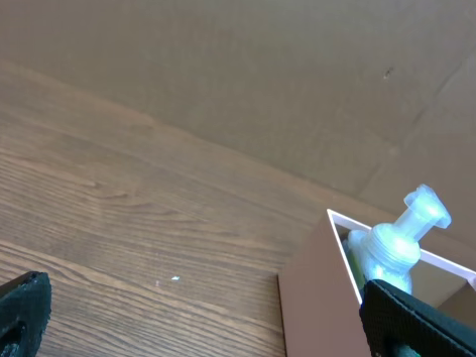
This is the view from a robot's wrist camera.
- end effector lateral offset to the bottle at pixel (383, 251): Right by 15 cm.
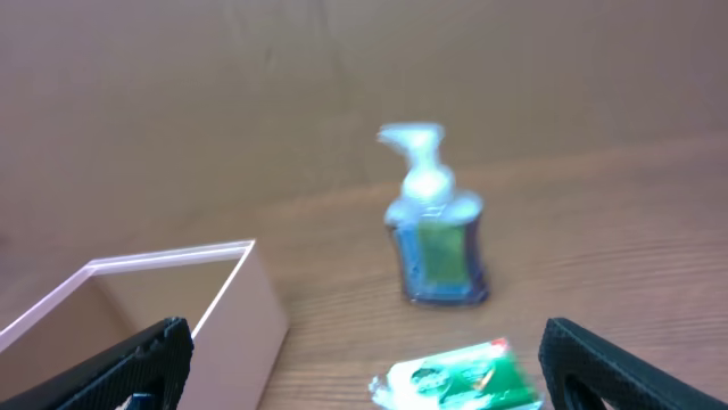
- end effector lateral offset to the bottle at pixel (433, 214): Right by 6 cm.
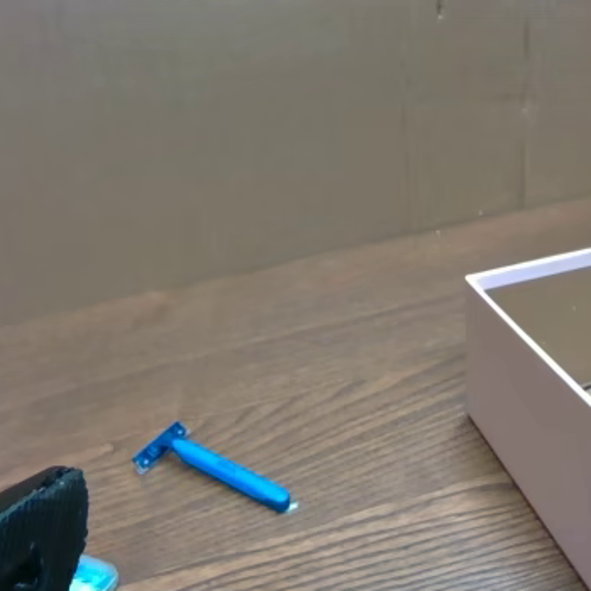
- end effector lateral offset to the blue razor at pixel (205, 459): Left by 9 cm.
